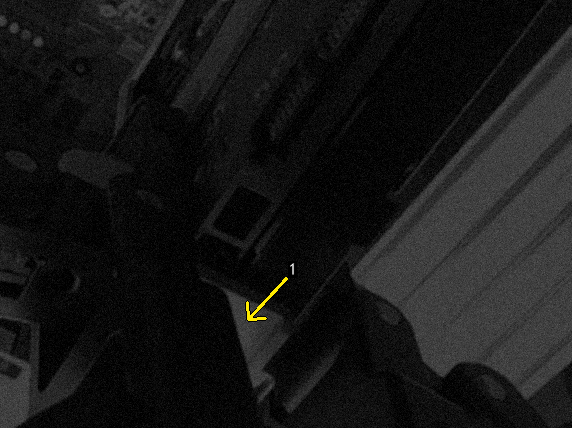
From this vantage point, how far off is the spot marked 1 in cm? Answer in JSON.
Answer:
{"result_cm": 12.9}
